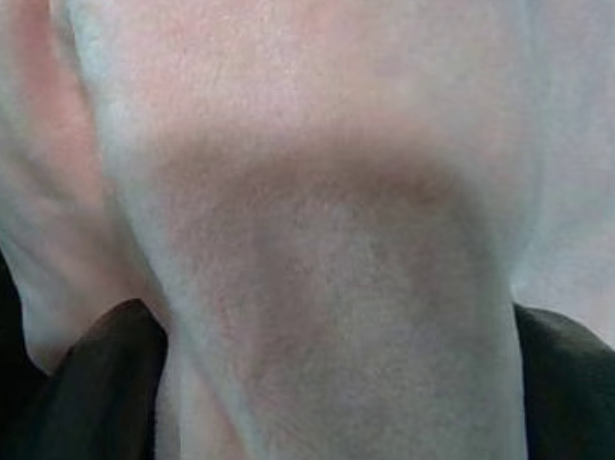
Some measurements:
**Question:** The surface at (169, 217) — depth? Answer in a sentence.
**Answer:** The surface at (169, 217) sits 0.067 m from the camera.

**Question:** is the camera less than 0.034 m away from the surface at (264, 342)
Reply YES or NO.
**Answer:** NO.

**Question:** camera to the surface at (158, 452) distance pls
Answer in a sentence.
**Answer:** The distance from the camera to the surface at (158, 452) is 0.069 m.

